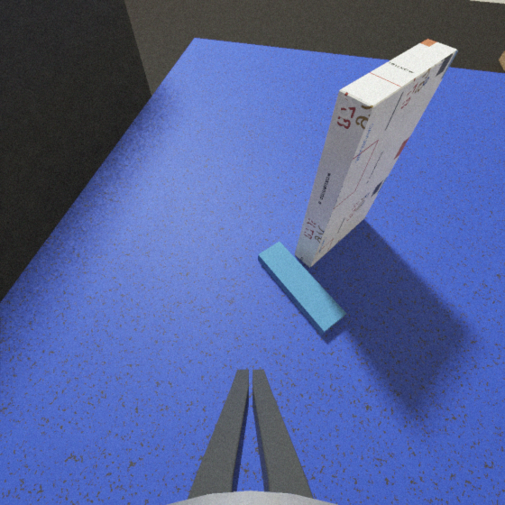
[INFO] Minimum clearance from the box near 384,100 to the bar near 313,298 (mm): 9
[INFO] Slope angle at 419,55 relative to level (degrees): 0
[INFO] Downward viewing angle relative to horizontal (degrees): 58
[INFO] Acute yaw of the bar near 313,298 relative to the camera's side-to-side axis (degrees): 54
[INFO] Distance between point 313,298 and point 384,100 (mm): 193
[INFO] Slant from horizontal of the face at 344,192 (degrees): 90
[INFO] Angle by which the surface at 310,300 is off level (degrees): 0
